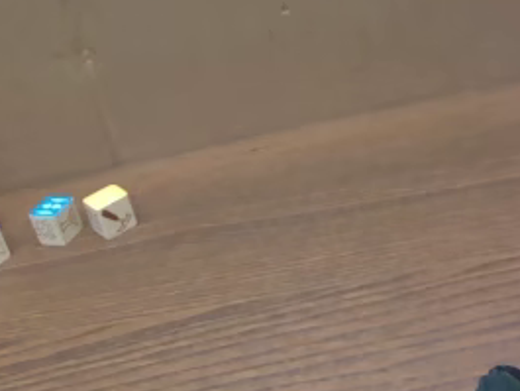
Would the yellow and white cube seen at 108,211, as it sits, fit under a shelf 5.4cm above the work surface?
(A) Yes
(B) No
(A)
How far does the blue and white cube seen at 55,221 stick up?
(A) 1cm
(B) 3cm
(B)
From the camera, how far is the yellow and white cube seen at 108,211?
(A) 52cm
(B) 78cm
(A)
